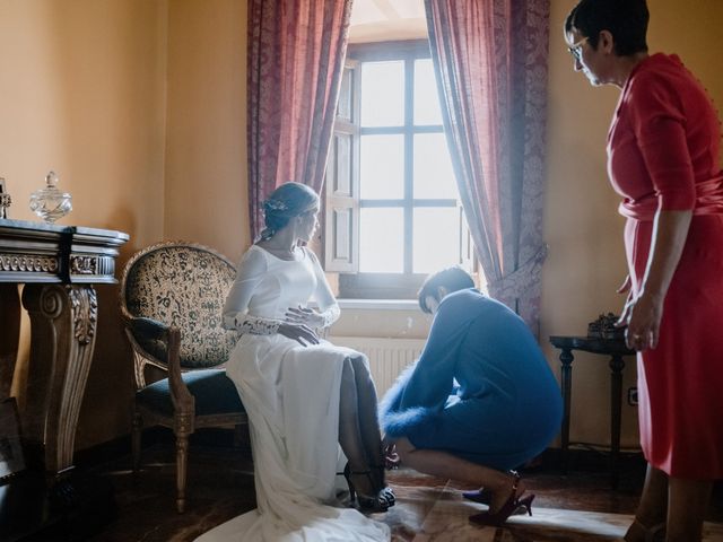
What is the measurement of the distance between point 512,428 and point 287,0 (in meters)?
2.63

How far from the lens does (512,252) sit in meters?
3.33

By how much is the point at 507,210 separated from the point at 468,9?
1080 mm

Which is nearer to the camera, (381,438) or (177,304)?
(381,438)

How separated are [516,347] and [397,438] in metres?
0.57

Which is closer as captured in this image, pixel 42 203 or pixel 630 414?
pixel 42 203

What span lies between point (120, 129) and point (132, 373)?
1.34 m

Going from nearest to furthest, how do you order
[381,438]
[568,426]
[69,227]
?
[69,227]
[381,438]
[568,426]

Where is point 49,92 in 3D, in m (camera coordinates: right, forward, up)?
(-1.40, 2.91, 0.80)

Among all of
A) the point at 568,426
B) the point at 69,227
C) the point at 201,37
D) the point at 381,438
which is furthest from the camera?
the point at 201,37

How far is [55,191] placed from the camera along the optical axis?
2.49 m

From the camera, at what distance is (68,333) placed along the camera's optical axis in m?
2.26

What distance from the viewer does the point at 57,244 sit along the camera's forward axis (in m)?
2.16

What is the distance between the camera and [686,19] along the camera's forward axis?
3264mm

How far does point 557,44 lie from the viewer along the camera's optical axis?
11.1 ft

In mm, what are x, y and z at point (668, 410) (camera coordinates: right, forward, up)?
(663, 1407, -302)

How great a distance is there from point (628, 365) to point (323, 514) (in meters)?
1.87

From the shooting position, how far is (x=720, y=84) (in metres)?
3.21

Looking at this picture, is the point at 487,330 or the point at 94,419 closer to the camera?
the point at 487,330

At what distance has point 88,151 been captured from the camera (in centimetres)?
320

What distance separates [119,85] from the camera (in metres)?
3.44

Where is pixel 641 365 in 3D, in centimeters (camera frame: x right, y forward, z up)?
(64, 149, -22)

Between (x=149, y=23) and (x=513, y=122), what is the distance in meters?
2.14
